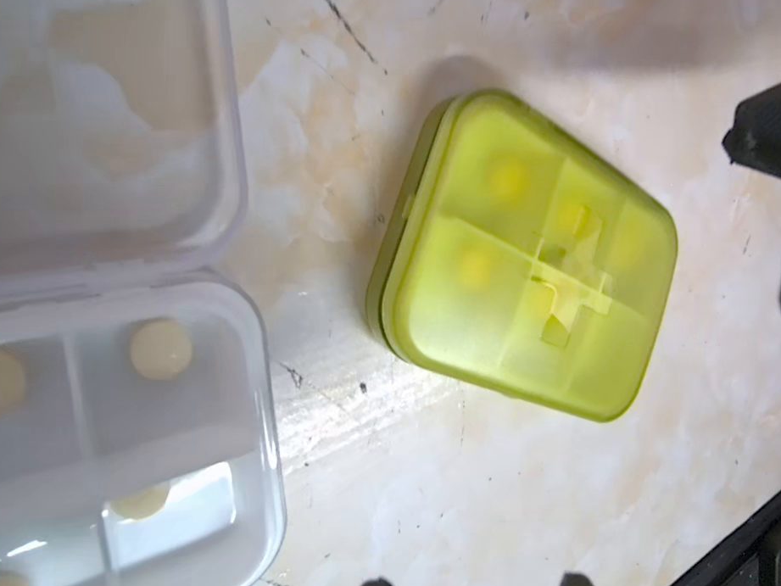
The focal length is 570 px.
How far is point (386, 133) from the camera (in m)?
0.15
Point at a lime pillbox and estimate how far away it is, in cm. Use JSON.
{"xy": [521, 253], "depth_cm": 15.1}
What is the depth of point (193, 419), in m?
0.12
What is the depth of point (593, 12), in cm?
18.4
